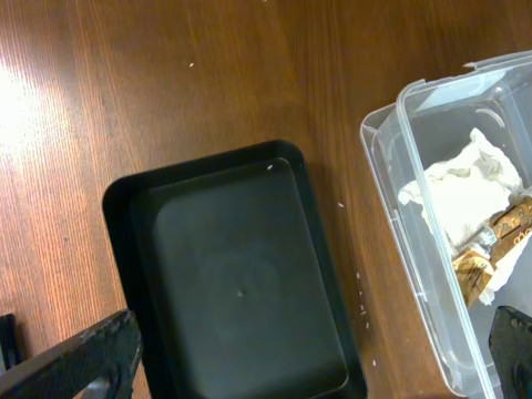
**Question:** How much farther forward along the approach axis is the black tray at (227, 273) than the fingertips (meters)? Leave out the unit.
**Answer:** 0.224

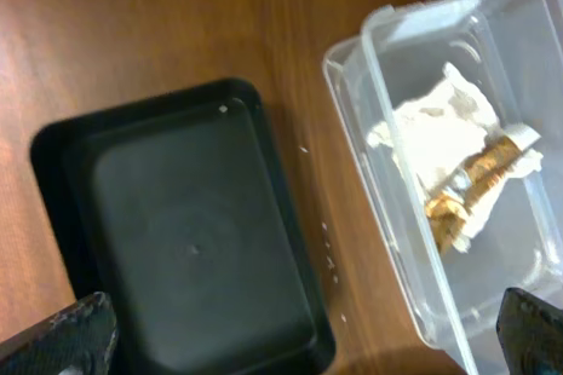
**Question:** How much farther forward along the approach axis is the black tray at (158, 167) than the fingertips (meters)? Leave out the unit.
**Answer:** 0.250

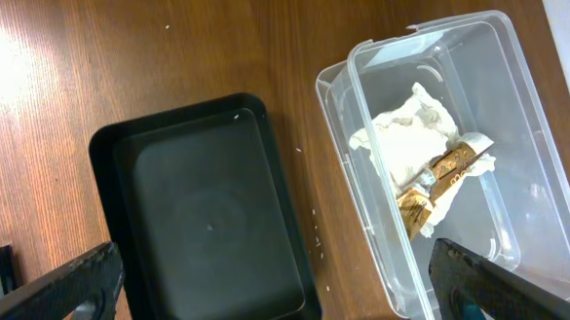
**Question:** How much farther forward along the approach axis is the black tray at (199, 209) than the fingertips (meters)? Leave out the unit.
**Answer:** 0.224

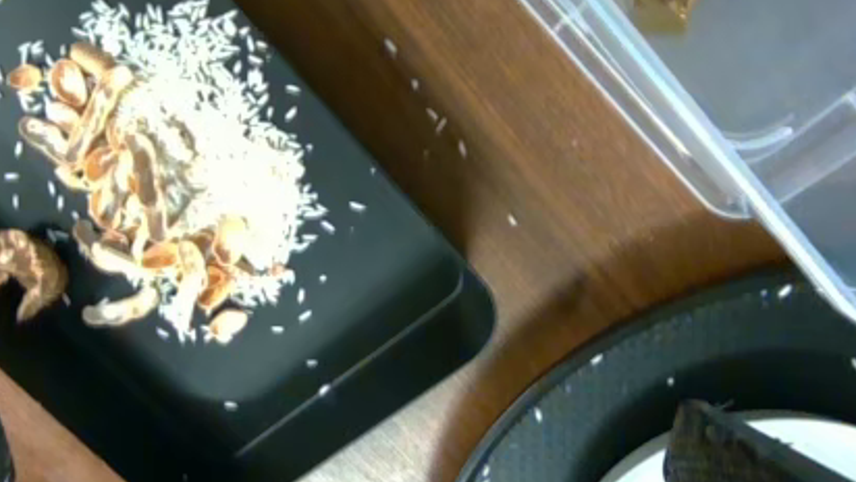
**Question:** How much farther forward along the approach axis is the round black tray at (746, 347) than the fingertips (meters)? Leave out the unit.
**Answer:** 0.177

